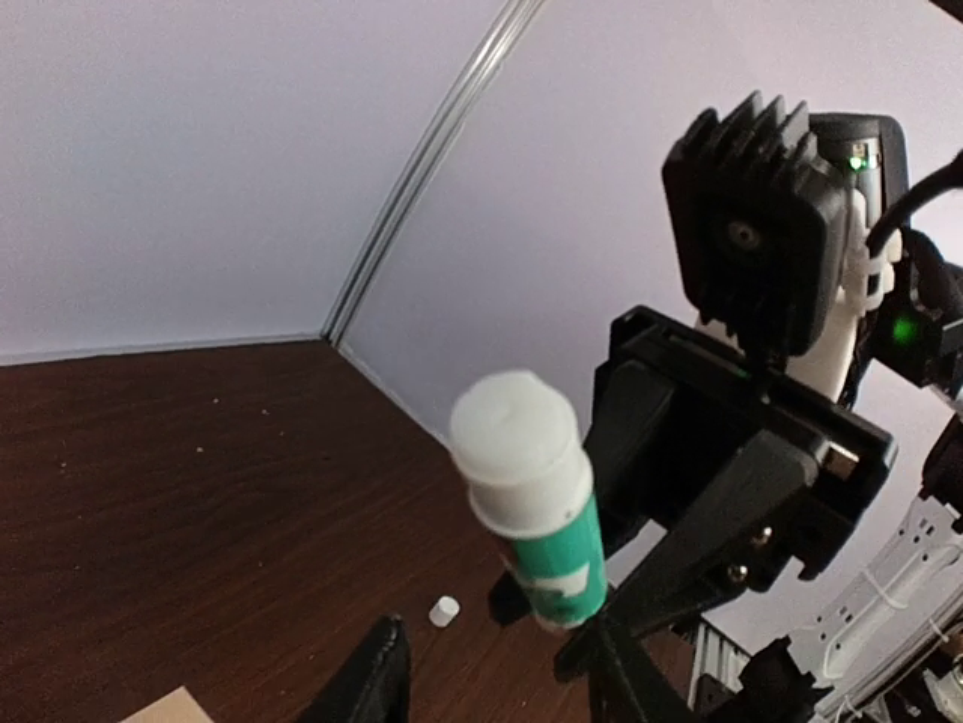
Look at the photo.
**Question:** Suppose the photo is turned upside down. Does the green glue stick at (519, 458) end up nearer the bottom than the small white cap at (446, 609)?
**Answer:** yes

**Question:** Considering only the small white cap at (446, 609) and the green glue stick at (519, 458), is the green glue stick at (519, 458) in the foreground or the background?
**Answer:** the foreground

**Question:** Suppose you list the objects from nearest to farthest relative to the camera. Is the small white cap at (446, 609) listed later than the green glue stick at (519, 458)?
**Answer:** yes

